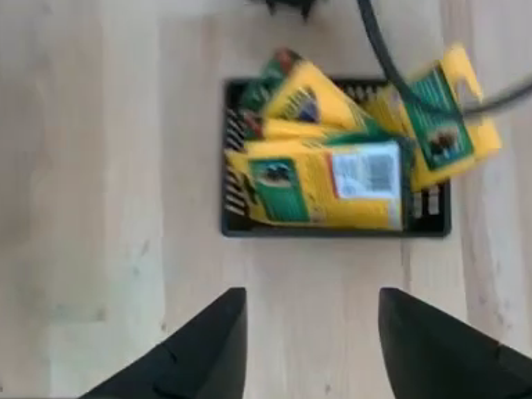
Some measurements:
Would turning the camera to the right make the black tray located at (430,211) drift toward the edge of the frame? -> no
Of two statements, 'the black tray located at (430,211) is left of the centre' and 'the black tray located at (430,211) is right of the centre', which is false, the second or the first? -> the first
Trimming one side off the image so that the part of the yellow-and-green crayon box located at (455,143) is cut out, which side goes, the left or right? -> right
